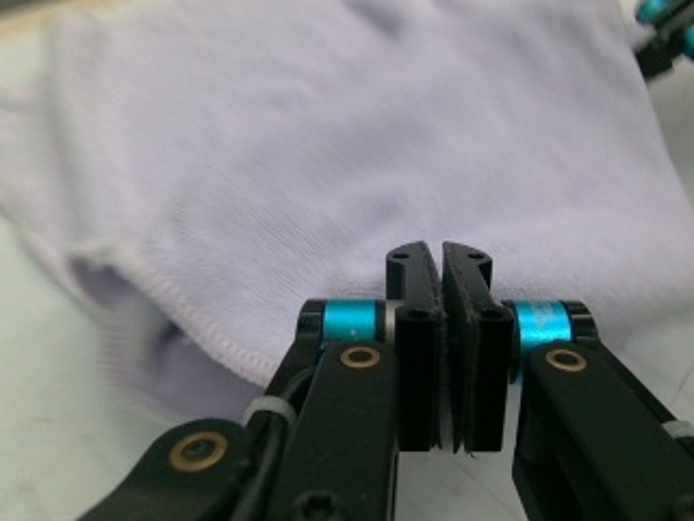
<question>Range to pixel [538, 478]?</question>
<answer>~7.1 centimeters</answer>
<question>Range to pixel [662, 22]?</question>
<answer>~21.8 centimeters</answer>
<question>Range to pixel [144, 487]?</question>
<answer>~5.2 centimeters</answer>
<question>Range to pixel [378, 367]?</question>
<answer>~7.0 centimeters</answer>
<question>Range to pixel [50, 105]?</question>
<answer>~27.0 centimeters</answer>
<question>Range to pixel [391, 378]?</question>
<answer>~6.7 centimeters</answer>
